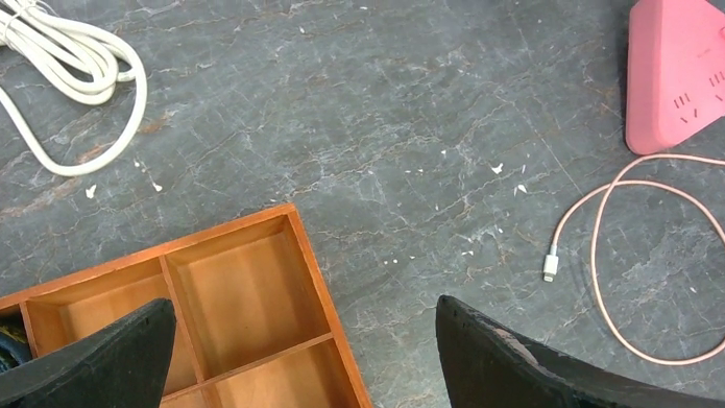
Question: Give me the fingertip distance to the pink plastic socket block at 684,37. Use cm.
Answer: 42 cm, roughly.

